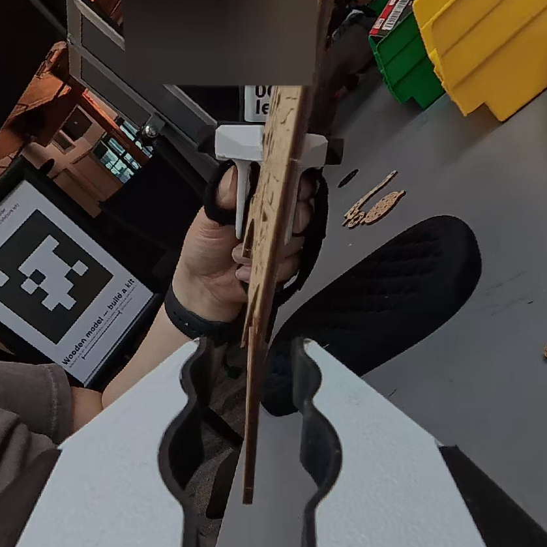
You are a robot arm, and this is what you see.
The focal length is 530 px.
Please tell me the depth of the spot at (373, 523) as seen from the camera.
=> roughly 73 millimetres
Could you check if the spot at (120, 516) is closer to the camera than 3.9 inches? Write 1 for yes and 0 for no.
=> 1
